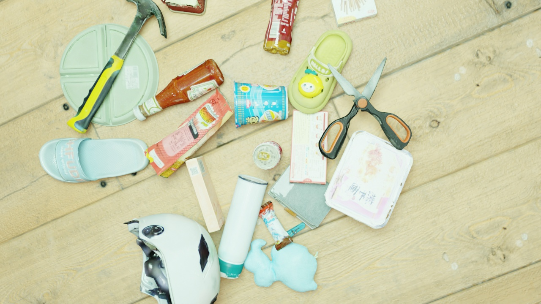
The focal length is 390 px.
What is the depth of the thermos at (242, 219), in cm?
84.2
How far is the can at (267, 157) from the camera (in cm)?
79.3
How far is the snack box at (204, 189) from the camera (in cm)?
83.3
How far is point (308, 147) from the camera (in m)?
0.81
